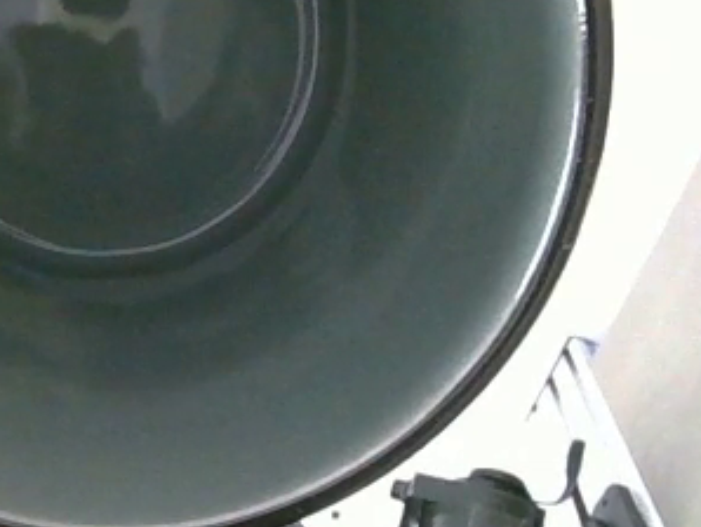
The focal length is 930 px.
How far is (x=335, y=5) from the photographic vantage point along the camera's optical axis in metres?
0.134

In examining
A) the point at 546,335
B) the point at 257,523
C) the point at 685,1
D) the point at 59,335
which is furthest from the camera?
the point at 546,335

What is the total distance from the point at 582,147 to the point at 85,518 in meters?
0.065

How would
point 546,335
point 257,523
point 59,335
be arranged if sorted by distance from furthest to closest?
point 546,335 > point 59,335 > point 257,523

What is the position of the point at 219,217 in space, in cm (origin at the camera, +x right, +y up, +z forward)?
(-2.0, 0.7, 13.8)

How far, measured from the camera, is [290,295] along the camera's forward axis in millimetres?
129

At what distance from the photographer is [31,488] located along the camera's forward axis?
0.322 ft

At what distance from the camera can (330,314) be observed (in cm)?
12.4

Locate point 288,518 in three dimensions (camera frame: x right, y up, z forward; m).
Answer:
(-0.007, -0.028, 0.098)

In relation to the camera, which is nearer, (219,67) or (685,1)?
(219,67)

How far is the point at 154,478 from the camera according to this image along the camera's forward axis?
103 mm

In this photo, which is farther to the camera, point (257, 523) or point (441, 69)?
point (441, 69)

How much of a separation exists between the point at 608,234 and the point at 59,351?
2.342 ft

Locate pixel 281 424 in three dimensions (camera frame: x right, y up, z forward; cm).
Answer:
(-0.8, -1.9, 11.0)

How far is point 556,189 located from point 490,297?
0.044ft

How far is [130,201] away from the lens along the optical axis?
0.133 m

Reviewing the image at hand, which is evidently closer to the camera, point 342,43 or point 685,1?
point 342,43

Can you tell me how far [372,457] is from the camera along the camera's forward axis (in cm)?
10.0

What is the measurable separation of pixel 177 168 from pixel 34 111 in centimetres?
2.2

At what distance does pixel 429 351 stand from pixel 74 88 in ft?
0.204

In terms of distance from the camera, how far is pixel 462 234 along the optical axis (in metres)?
0.115

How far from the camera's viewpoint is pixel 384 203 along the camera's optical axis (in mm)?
129

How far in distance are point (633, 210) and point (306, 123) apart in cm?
68.2
